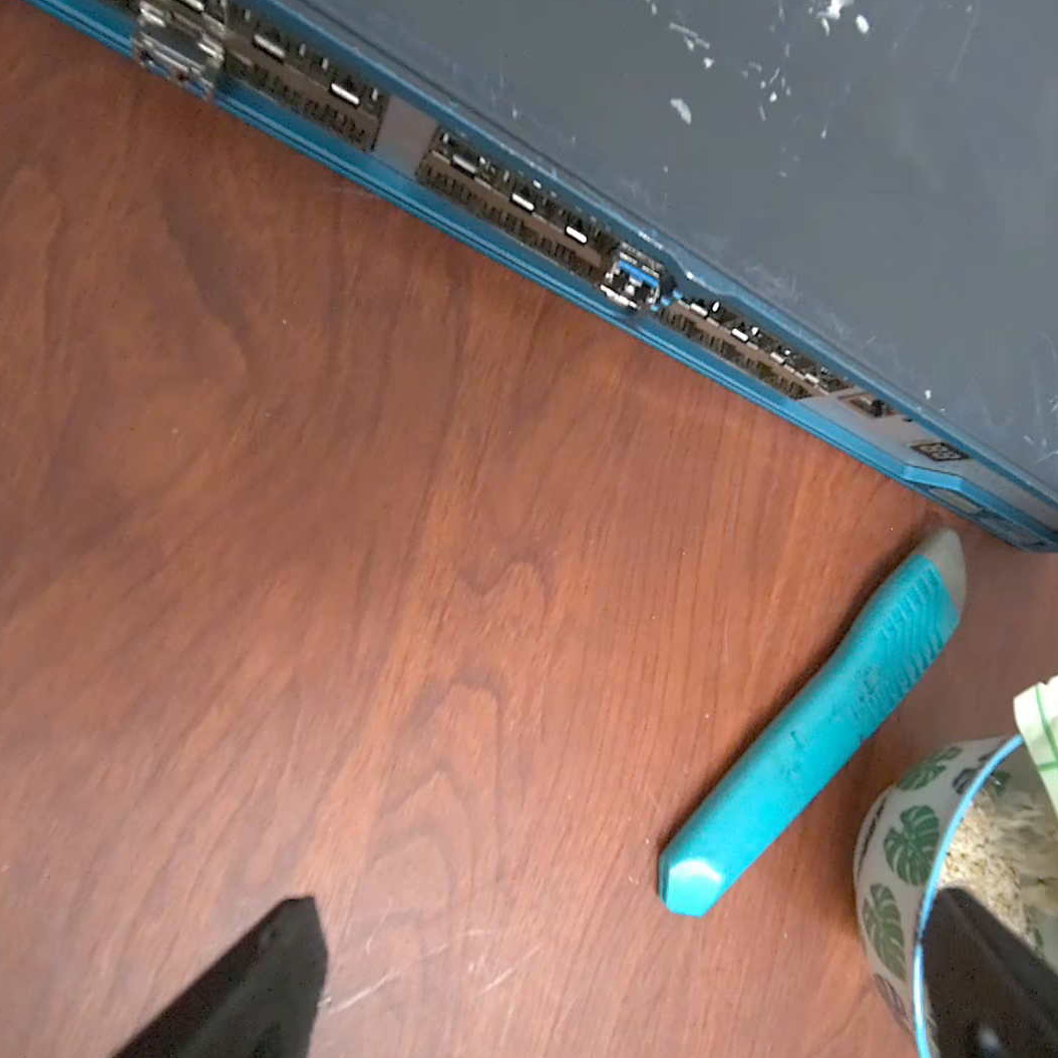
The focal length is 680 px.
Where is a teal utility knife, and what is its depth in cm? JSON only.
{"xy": [787, 767], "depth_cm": 21.3}
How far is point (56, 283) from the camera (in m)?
0.136
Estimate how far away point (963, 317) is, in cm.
19.9
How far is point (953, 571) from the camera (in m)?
0.247
